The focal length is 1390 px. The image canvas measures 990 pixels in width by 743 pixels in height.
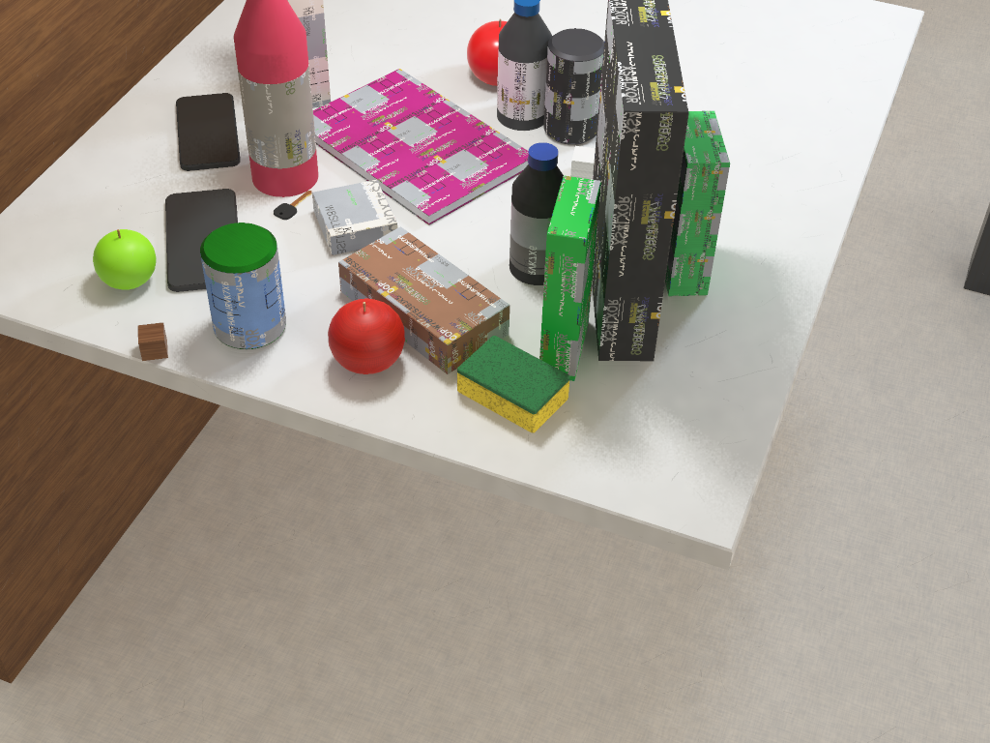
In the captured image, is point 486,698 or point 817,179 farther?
point 486,698

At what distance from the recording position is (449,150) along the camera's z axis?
1618mm

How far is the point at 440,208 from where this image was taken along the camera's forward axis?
60.74 inches

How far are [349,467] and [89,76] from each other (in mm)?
820

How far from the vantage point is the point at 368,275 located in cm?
142.0

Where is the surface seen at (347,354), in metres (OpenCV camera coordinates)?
(-0.142, -0.016, 1.339)

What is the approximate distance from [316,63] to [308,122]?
156 millimetres

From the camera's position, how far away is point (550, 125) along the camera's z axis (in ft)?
5.396

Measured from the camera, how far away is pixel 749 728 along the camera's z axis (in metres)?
2.012

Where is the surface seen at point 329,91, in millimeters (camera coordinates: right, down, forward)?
(-201, -339, 1688)

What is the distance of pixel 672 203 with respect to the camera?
1256mm

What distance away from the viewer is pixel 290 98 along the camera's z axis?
4.876 feet

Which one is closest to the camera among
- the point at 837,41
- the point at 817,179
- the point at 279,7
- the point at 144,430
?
the point at 279,7

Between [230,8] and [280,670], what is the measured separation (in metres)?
0.952

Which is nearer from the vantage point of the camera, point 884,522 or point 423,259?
point 423,259

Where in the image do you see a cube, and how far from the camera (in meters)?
[153, 341], 1.371 meters

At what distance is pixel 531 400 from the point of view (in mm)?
1314

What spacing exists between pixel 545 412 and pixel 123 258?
0.463 meters
